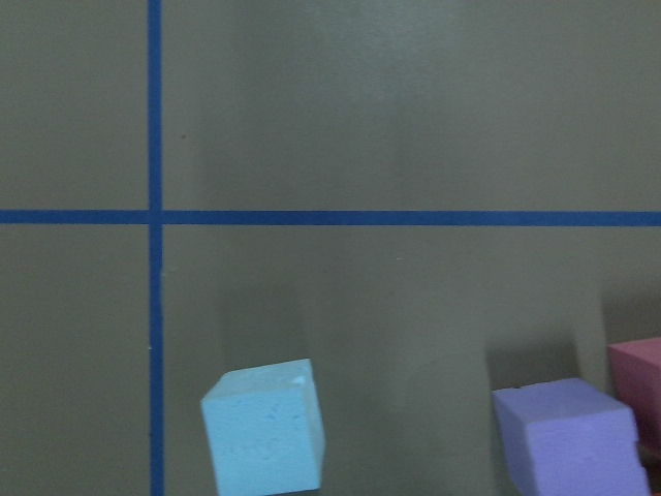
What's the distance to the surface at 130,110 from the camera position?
approximately 33.5 centimetres

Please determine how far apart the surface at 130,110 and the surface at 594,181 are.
approximately 32.1 centimetres

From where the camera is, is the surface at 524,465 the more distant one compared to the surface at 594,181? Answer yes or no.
no

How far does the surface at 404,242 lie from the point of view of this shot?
approximately 32.5 centimetres

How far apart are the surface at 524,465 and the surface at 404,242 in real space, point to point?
approximately 15.1 centimetres

